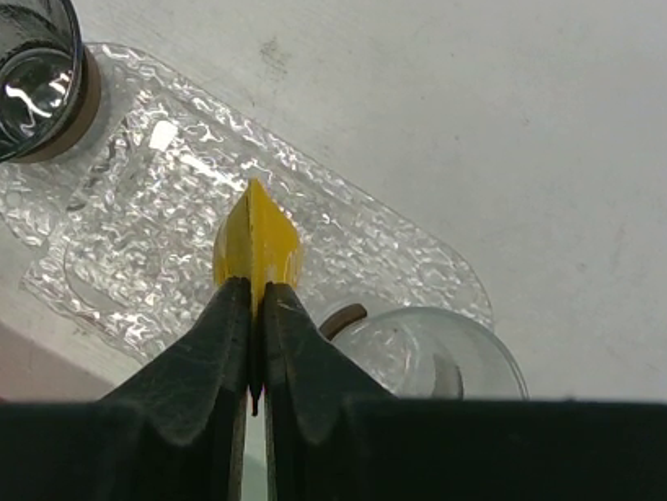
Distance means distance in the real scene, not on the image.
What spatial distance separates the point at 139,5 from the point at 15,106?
82 millimetres

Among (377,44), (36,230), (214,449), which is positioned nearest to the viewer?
(214,449)

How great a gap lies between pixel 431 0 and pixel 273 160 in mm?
121

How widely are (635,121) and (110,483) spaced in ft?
1.267

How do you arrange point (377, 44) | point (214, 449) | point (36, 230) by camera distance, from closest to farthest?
1. point (214, 449)
2. point (36, 230)
3. point (377, 44)

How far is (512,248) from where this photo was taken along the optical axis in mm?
360

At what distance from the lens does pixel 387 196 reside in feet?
1.138

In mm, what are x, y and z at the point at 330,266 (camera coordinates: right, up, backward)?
(-2, -8, -343)

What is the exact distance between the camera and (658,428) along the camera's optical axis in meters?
0.035

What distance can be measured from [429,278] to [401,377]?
61mm

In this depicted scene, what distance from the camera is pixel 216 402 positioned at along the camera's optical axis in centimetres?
7.9

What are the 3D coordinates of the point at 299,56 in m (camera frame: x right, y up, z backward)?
(-0.018, 0.103, -0.334)

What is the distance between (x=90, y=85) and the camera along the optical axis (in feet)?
0.837

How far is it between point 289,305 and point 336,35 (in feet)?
0.810

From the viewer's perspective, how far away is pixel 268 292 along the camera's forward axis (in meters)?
0.135

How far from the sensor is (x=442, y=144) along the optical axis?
350 mm

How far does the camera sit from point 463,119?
35.1 cm

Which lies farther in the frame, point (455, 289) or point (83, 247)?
point (455, 289)

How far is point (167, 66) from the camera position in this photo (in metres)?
0.323

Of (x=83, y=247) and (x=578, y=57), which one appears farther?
(x=578, y=57)

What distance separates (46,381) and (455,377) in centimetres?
20.6

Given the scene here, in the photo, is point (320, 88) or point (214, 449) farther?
point (320, 88)

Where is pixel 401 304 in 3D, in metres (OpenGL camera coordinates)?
(0.036, -0.028, -0.351)
